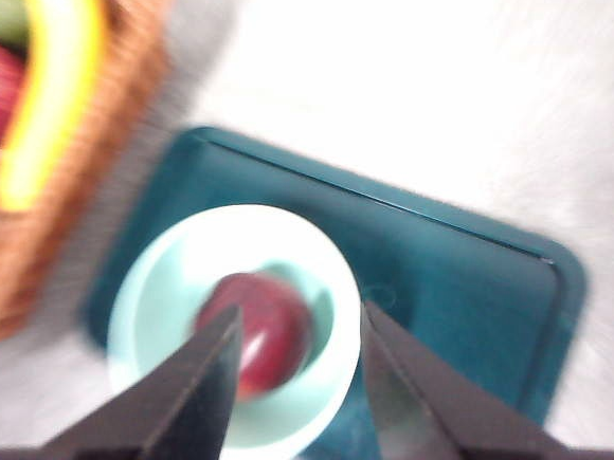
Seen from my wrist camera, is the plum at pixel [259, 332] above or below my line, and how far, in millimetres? Down 66 mm
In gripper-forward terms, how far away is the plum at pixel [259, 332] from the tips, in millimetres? 84 mm
